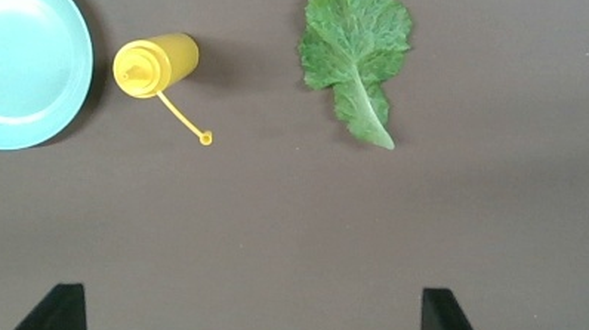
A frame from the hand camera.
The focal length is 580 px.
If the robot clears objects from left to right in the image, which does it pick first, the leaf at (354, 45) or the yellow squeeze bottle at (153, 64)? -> the yellow squeeze bottle
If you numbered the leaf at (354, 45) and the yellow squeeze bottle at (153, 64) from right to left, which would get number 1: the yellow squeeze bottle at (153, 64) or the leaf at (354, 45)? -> the leaf
